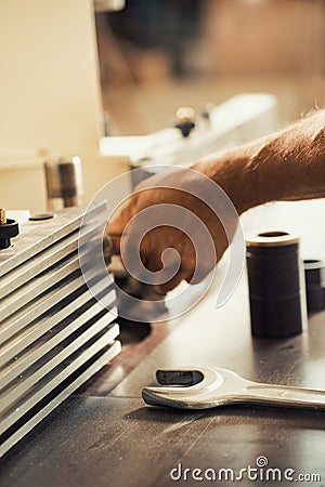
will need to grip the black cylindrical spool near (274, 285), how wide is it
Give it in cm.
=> 4.3 cm
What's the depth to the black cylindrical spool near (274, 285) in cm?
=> The black cylindrical spool near (274, 285) sits about 113.1 cm away.
